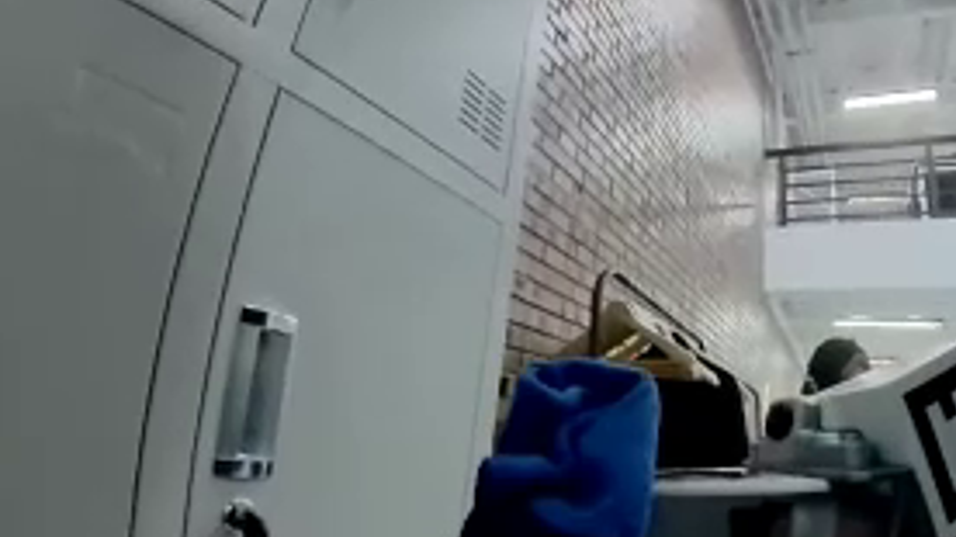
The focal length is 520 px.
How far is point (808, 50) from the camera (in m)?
4.190
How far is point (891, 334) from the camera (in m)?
4.221
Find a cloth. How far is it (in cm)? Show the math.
Position in the image: (573, 455)
Endpoints: (490, 457), (656, 471)
Apparent size = √((656 − 490)² + (471 − 457)²) = 167 px
Physical size ≈ 5.0 cm
Depth = focal length × physical size ÷ apparent size = 520 × 5.0 ÷ 167 = 15.6 cm
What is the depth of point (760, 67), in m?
4.335
